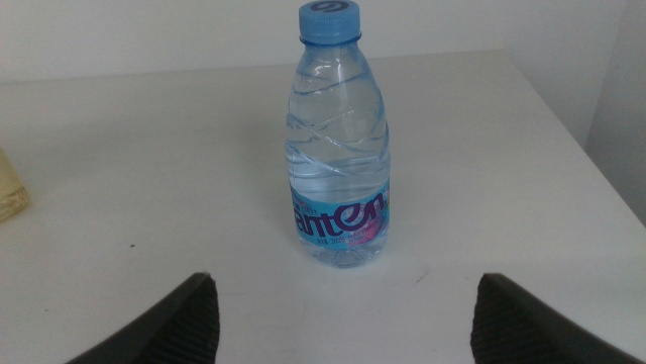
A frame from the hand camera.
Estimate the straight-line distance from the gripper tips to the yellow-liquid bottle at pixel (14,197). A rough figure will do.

38 centimetres

